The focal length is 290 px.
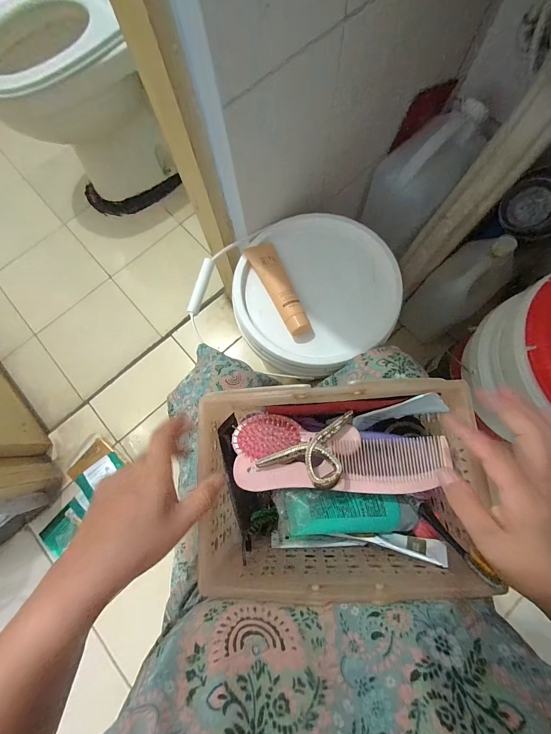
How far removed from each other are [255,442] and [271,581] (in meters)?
0.123

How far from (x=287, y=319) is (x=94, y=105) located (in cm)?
95.2

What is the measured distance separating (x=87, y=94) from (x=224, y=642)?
126.7 centimetres

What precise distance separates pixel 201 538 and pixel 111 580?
0.248 ft

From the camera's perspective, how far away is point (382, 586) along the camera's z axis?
24.2cm

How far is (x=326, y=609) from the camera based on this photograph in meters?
0.232

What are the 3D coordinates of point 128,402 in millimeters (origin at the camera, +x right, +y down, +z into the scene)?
(-431, 105, 864)

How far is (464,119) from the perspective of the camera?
2.024 ft

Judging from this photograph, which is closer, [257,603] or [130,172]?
[257,603]

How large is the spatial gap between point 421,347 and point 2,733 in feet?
3.016

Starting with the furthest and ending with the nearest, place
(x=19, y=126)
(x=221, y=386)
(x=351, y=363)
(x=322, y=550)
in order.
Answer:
(x=19, y=126), (x=351, y=363), (x=221, y=386), (x=322, y=550)

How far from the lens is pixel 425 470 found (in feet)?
0.951

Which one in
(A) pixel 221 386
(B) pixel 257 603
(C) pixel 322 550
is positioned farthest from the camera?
(A) pixel 221 386

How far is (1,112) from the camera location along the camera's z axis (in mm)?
788

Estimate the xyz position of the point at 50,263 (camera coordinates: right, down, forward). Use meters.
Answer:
(-0.770, -0.354, 1.007)

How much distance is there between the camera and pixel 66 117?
33.79 inches

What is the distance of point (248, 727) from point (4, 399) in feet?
3.218

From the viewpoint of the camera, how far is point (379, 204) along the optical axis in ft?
2.369

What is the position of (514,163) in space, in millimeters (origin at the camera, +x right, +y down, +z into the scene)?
(453, -385, 558)

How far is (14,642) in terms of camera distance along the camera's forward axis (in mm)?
203

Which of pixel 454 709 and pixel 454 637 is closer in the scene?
pixel 454 709

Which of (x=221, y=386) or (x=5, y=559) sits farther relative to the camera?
(x=5, y=559)

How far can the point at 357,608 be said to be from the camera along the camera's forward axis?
232 mm
